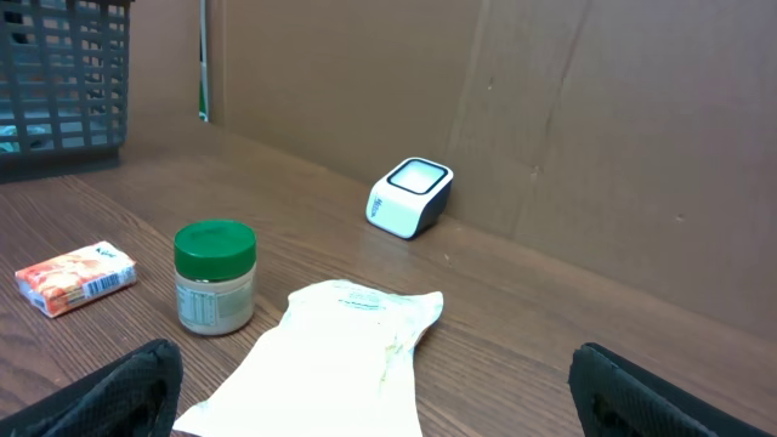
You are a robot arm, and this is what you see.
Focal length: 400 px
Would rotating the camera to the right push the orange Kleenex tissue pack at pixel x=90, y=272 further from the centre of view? yes
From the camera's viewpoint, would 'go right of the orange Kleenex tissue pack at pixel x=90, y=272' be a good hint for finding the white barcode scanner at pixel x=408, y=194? yes
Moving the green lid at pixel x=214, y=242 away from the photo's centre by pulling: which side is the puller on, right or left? left
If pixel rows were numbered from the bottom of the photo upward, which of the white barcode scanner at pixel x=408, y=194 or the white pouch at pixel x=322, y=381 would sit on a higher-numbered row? the white barcode scanner
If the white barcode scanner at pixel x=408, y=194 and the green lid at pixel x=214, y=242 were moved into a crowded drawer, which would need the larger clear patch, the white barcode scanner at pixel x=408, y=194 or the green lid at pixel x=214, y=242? the white barcode scanner
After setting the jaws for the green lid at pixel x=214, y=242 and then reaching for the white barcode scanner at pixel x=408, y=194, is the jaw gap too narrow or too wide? too narrow
